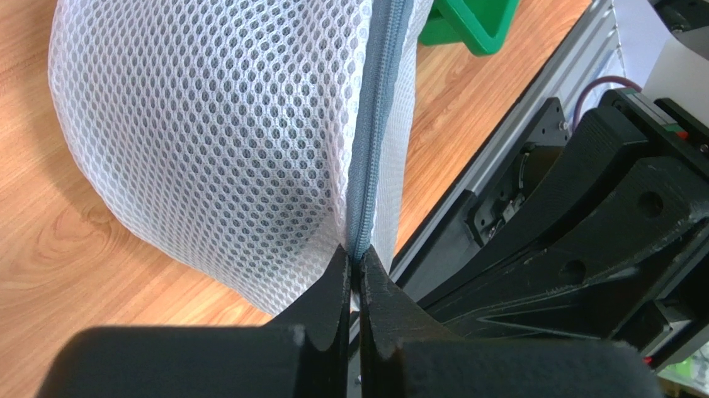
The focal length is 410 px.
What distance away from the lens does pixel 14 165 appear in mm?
173

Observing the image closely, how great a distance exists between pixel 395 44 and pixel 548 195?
0.085 metres

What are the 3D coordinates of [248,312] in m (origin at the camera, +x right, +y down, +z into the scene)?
(-0.065, 0.070, 0.250)

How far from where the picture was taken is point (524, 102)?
42.9 centimetres

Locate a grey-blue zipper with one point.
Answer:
(381, 112)

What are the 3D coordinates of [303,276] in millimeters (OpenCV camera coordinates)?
(-20, 30, 156)

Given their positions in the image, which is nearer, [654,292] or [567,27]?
[654,292]

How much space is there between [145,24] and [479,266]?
14.9 centimetres

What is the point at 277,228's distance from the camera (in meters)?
0.146

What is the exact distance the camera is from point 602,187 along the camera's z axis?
136mm

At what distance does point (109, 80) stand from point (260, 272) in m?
0.087

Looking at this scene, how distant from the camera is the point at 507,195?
1.323 feet

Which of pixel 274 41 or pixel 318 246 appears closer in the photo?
pixel 274 41

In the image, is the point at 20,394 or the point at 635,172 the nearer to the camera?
the point at 635,172

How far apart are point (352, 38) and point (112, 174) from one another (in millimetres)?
111

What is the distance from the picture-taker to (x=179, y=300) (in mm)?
222

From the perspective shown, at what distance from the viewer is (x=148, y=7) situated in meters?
0.133

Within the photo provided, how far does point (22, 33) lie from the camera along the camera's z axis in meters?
0.170
